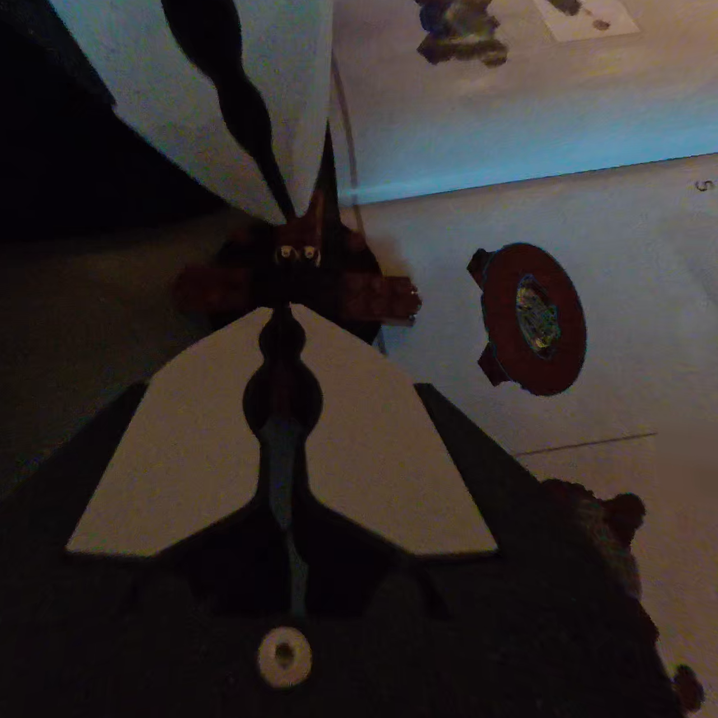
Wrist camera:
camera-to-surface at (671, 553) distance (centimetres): 17
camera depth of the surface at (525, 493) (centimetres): 8
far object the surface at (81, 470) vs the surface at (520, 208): surface at (520, 208)
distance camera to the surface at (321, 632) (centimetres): 5
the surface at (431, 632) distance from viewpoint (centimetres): 5
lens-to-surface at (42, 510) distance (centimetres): 6
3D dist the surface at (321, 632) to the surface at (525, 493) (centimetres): 4
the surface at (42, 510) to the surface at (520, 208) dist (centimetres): 18
